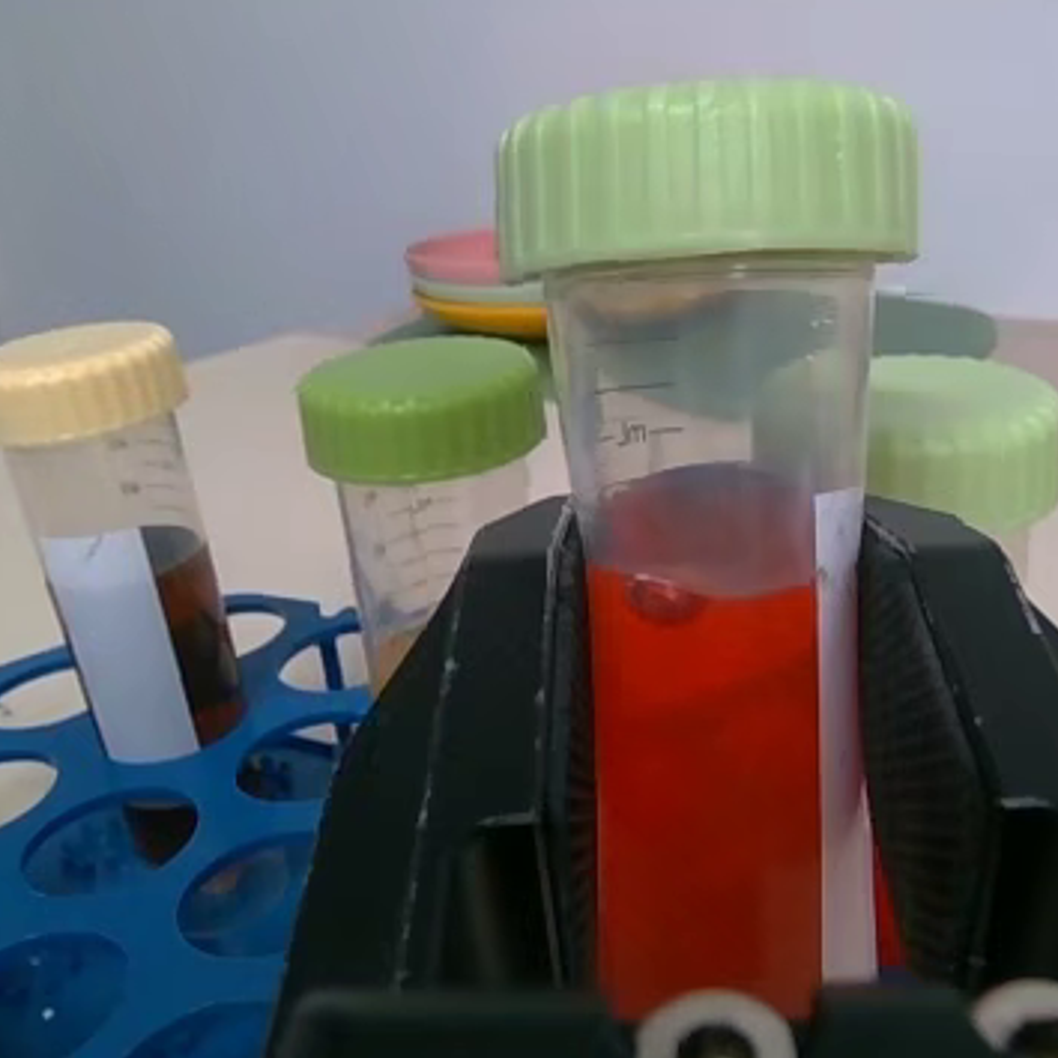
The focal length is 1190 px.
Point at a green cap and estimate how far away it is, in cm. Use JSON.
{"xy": [688, 168], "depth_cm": 7.4}
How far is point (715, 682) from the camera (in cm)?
8.8
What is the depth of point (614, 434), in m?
0.086
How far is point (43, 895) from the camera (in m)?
0.166
